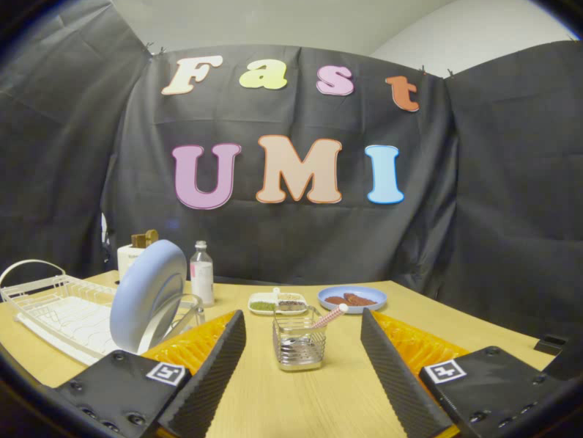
How far off is the pink striped handle located at 329,316 from the point at 186,62? Roughly is fine. Use a full sentence.

The point at 186,62 and the pink striped handle located at 329,316 are 136 cm apart.

How far is the pink striped handle located at 329,316 from where the picture was taken? Roughly is fine. Use a full sentence.

Seen from the camera, the pink striped handle located at 329,316 lies at a depth of 30 cm.

Camera distance of the small white tray located at 277,304? Roughly is fine. Use a full sentence.

Looking through the camera, the small white tray located at 277,304 is about 63 cm away.

How far off is the point at 333,92 from whoever took this picture? Roughly is fine. Use a full sentence.

Looking through the camera, the point at 333,92 is about 98 cm away.

Please identify which of the point at 335,376 and the point at 484,241 is nearest the camera. Use a full sentence.

Checking the point at 335,376 against the point at 484,241, the one with less depth is the point at 335,376.

Would you say the point at 395,60 or the point at 312,172 is farther from the camera? Use a full sentence.

Between the point at 312,172 and the point at 395,60, the one that lies farther from the camera is the point at 395,60.

